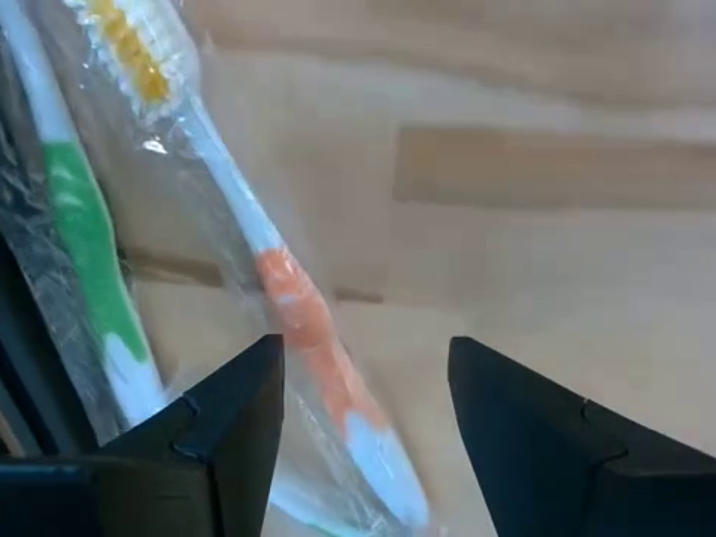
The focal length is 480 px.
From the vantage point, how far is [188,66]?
82mm

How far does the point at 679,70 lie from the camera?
0.08 m

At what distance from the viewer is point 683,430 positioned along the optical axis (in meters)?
0.13

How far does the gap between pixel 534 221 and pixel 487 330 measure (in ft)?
0.10

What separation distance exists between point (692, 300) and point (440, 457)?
3.12 inches

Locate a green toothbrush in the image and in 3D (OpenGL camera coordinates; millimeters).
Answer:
[81, 224], at (-59, 9, -98)

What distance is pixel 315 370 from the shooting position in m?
0.12

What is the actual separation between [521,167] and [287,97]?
4.5 cm

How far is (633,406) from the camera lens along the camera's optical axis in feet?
0.42

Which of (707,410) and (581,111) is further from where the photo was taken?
(707,410)

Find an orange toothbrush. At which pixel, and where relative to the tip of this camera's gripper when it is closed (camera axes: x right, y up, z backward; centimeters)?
(290,315), offset (-1.7, 0.9, -0.2)

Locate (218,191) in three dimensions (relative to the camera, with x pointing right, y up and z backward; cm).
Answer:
(-2.8, 1.5, -9.5)

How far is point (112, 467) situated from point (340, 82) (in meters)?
0.07

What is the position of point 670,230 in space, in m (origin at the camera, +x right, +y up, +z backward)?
(0.060, 0.007, -0.098)

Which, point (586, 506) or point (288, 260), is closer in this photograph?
point (586, 506)

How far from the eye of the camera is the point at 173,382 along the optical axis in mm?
128

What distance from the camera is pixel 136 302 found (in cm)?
11.2

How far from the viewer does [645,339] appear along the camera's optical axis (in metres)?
0.12

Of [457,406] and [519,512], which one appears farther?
[457,406]
